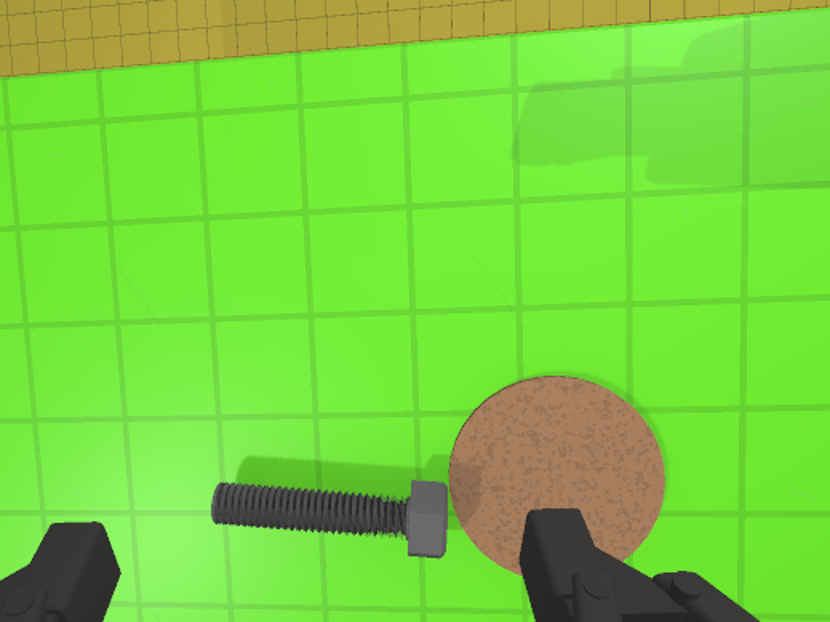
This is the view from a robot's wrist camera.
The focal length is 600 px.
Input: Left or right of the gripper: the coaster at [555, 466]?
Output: right
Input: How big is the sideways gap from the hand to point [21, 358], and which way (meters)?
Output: 0.162 to the left
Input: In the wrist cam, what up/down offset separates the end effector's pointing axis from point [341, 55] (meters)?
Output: 0.063 up
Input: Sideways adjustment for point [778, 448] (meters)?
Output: 0.197 to the right
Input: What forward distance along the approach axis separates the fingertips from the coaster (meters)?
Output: 0.120
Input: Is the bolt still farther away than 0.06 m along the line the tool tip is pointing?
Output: yes
